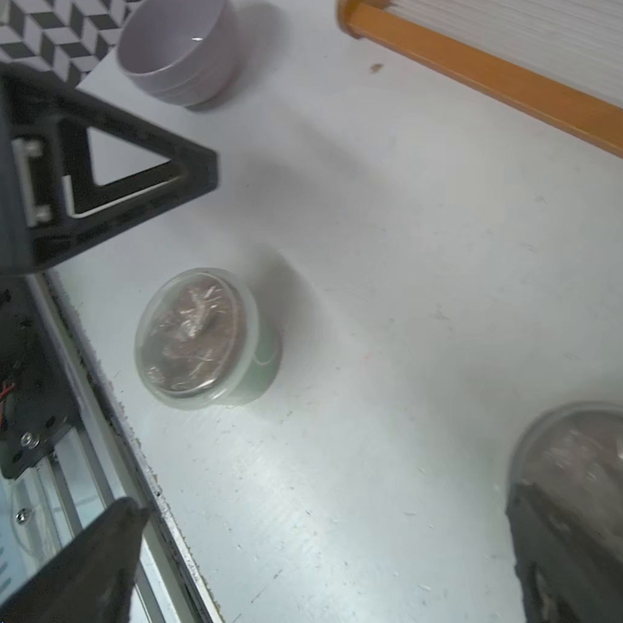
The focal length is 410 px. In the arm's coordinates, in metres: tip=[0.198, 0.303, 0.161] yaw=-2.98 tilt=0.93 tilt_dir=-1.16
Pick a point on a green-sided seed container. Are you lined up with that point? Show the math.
Green-sided seed container: at (198, 335)
Spot straight below the gripper: (395, 488)
Gap right in the picture ≈ -0.099 m
Gap up in the picture ≈ 0.075 m
Picture right, in the arm's axes = (cos(yaw), sin(yaw)) = (cos(-2.98), sin(-2.98)) = (-0.987, -0.161)
Picture up, in the arm's axes = (-sin(yaw), cos(yaw)) = (0.161, -0.987)
Move = gap right * picture right + gap up * picture up = -0.099 * (-0.987, -0.161) + 0.075 * (0.161, -0.987) = (0.110, -0.058) m
New position = tip + move = (0.198, 0.303) + (0.110, -0.058) = (0.308, 0.245) m
Distance to move = sqrt(0.110^2 + (-0.058)^2) = 0.124 m
Lined up (within 0.02 m)? 0.124 >= 0.02, so no
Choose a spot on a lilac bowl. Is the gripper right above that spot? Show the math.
Lilac bowl: at (179, 38)
Spot straight below the gripper: (395, 488)
Gap right in the picture ≈ -0.176 m
Gap up in the picture ≈ 0.380 m
Picture right, in the arm's axes = (cos(yaw), sin(yaw)) = (cos(-2.98), sin(-2.98)) = (-0.987, -0.161)
Picture up, in the arm's axes = (-sin(yaw), cos(yaw)) = (0.161, -0.987)
Move = gap right * picture right + gap up * picture up = -0.176 * (-0.987, -0.161) + 0.380 * (0.161, -0.987) = (0.235, -0.347) m
New position = tip + move = (0.198, 0.303) + (0.235, -0.347) = (0.433, -0.044) m
Distance to move = sqrt(0.235^2 + (-0.347)^2) = 0.419 m
Lined up (within 0.02 m)? 0.419 >= 0.02, so no
